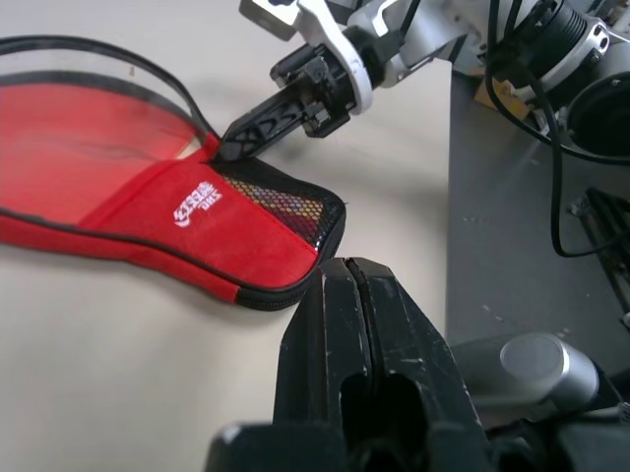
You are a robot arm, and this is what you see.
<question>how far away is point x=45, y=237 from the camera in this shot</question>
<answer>19 centimeters</answer>
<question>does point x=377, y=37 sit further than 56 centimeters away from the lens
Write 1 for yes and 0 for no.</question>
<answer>0</answer>
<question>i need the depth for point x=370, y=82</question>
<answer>28 centimeters</answer>
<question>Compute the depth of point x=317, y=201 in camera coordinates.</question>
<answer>25 centimeters</answer>
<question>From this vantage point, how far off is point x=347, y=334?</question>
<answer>6 centimeters</answer>
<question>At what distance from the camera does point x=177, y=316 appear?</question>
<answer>19 centimeters</answer>
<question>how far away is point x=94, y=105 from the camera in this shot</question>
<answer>29 centimeters</answer>
